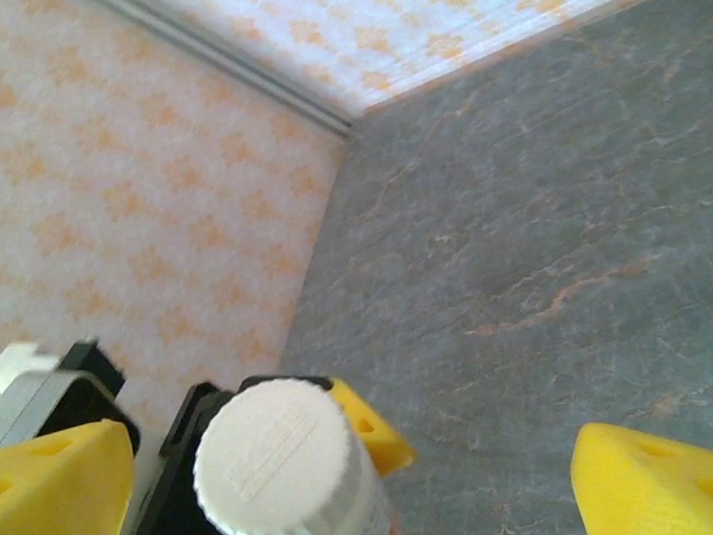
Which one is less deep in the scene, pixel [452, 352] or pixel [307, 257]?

pixel [452, 352]

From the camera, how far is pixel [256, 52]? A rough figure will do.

approx. 76cm

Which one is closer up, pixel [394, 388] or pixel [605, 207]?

pixel [605, 207]

